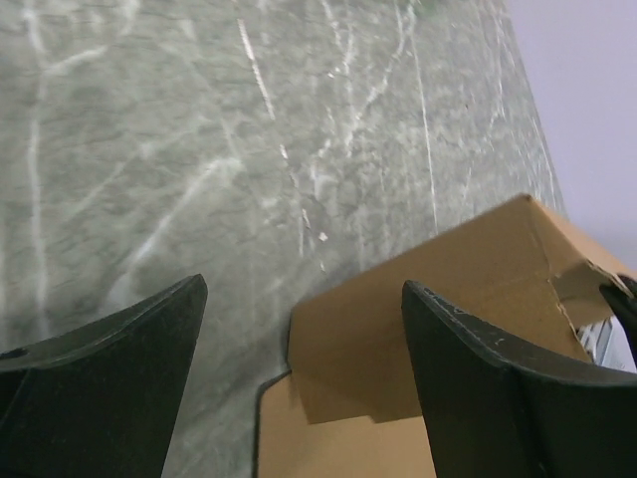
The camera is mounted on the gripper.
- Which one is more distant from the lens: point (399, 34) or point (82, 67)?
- My answer is point (399, 34).
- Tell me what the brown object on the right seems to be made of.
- It seems to be made of cardboard.
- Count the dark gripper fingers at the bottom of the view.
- There are two dark gripper fingers.
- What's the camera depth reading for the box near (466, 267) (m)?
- I'd say 0.146 metres.
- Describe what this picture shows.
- Two dark gripper fingers reach over a grey, marble-patterned surface, with brown cardboard at the lower right.
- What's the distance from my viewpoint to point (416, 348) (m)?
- Around 0.128 metres.
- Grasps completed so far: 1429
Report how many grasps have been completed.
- 1429 grasps
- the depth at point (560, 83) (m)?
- It's roughly 0.642 metres from the lens.
